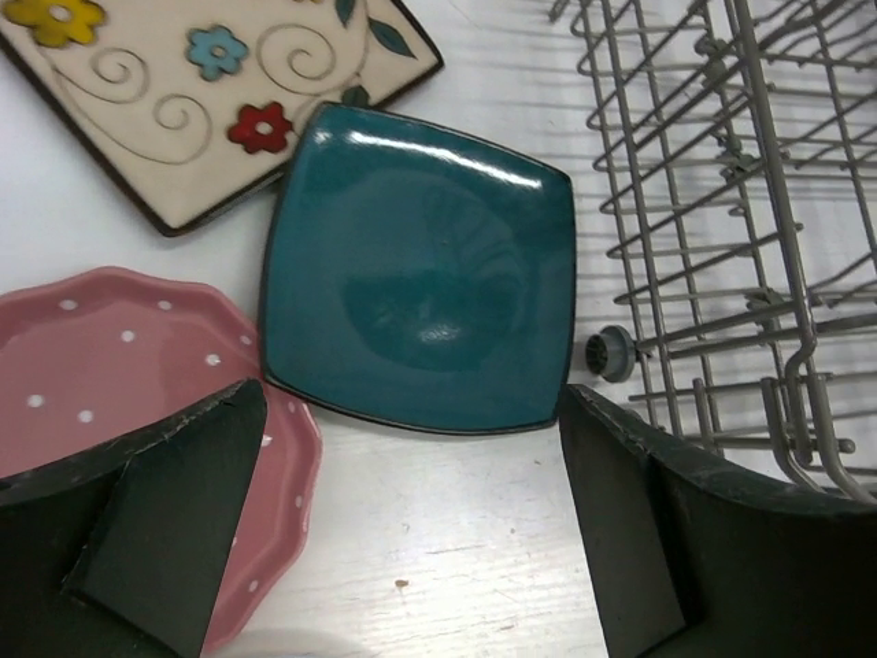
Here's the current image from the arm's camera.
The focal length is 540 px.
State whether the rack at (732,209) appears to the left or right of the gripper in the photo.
Right.
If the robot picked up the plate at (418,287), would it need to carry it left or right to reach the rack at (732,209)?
Right.
